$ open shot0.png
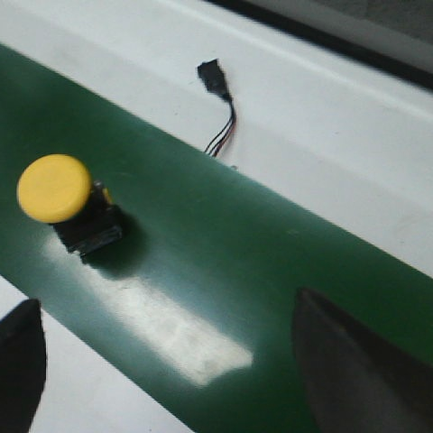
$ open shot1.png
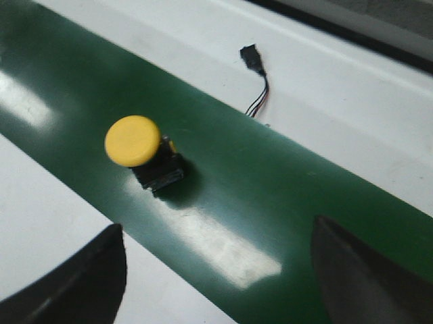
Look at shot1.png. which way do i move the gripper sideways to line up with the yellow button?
Left.
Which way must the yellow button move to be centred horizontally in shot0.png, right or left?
Right.
